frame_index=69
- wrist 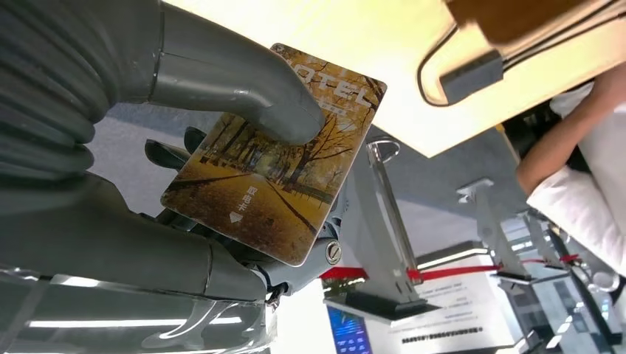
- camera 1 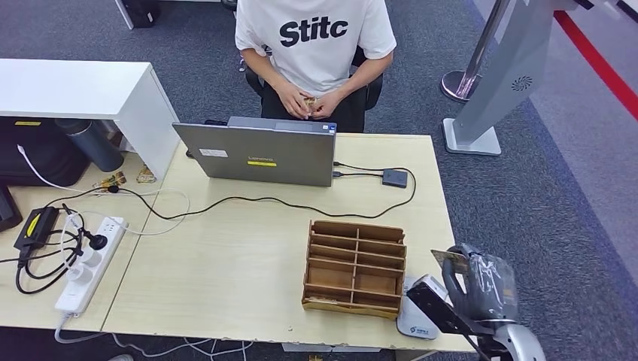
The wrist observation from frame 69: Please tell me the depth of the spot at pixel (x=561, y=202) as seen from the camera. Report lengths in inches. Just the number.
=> 29.7
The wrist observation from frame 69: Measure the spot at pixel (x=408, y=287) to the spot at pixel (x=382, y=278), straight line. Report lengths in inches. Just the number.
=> 4.5
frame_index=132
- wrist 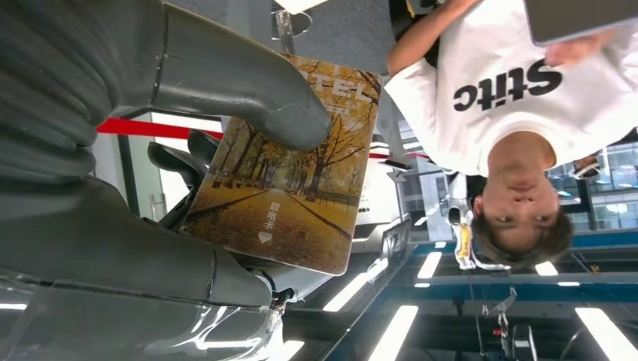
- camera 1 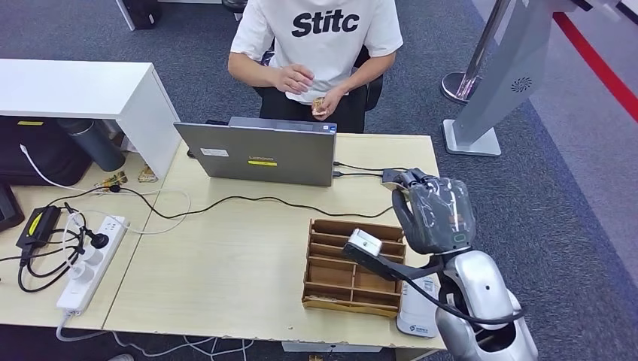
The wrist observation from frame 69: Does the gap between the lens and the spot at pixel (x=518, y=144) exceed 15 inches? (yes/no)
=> Yes
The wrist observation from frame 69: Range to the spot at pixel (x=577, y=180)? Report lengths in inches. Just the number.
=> 29.3
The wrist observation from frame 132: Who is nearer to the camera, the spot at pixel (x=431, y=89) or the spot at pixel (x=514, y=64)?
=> spot at pixel (x=514, y=64)
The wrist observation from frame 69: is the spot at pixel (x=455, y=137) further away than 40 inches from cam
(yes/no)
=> No
